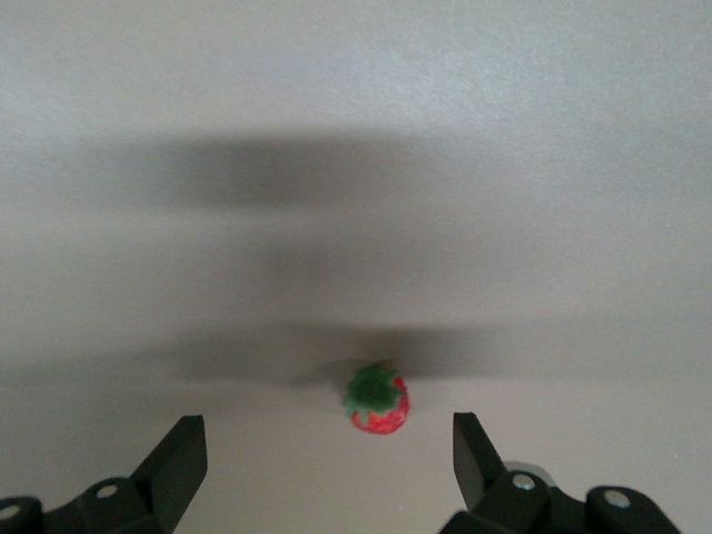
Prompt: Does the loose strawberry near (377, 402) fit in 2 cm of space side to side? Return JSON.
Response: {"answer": false}

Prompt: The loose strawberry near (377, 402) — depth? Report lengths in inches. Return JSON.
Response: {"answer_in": 8}

